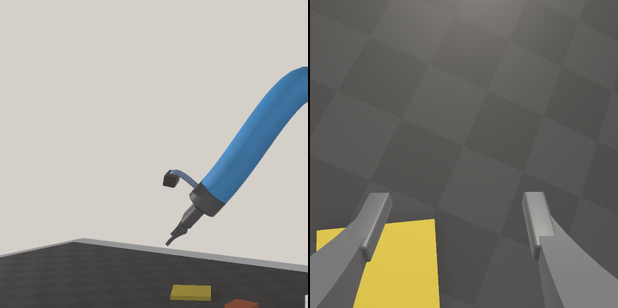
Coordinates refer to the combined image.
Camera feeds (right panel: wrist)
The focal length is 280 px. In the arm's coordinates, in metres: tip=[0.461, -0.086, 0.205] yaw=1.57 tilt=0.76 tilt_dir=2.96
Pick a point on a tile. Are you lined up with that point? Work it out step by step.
Tile: pixel (398, 267)
Spot straight below the gripper: (445, 205)
Gap right in the image ≈ -0.034 m
Gap up in the image ≈ -0.044 m
Image right, in the arm's axes = (cos(yaw), sin(yaw)) = (cos(1.57), sin(1.57)) = (0.001, 1.000)
Image up, in the arm's axes = (-sin(yaw), cos(yaw)) = (-1.000, 0.001)
Move = gap right × image right + gap up × image up = -0.034 × (0.001, 1.000) + (-0.044) × (-1.000, 0.001) = (0.044, -0.034) m
New position = tip + move = (0.461, -0.086) + (0.044, -0.034) = (0.505, -0.120) m
Distance to move = √(0.044² + (-0.034)²) = 0.056 m
Lined up (within 0.02 m)? 0.056 ≥ 0.02, so no
